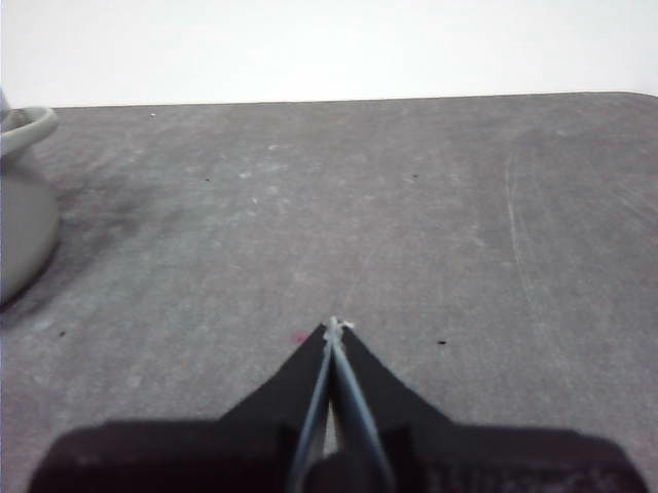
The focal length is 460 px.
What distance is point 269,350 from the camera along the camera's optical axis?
0.291m

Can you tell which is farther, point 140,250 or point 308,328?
point 140,250

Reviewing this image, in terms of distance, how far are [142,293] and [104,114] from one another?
49.6 centimetres

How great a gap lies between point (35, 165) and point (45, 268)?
8.7 cm

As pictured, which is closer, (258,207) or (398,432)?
(398,432)

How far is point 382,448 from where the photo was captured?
0.233 ft

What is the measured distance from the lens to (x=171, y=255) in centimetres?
38.4

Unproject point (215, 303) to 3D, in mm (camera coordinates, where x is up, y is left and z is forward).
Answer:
(-42, 87, 331)

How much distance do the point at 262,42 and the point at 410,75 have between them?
0.731ft

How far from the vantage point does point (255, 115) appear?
69.1 cm

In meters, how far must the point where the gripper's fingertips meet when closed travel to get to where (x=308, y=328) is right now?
0.176

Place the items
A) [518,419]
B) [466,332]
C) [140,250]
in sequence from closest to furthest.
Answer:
[518,419] → [466,332] → [140,250]

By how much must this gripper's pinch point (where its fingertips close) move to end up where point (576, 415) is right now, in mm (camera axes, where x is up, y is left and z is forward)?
(-64, -125, 110)

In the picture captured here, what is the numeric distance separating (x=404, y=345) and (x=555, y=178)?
28.7cm

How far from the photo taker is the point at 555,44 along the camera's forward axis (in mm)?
659

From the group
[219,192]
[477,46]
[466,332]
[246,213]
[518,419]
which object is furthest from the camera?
[477,46]

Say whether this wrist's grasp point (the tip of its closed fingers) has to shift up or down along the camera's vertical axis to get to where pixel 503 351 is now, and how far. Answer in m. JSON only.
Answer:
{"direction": "down", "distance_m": 0.039}

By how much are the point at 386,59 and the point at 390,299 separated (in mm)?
474

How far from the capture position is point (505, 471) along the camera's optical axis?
0.053m

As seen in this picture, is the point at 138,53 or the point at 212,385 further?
the point at 138,53

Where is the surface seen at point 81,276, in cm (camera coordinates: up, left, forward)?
(-2.5, 19.9, 36.2)

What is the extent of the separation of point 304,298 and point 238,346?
0.060 metres

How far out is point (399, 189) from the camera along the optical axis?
1.536ft

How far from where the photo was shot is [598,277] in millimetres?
336

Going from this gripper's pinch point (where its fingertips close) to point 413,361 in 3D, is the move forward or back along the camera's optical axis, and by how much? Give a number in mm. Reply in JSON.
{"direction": "forward", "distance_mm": 145}

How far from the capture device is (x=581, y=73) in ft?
2.223

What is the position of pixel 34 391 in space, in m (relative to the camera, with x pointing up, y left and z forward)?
(-0.085, 0.176, 0.270)
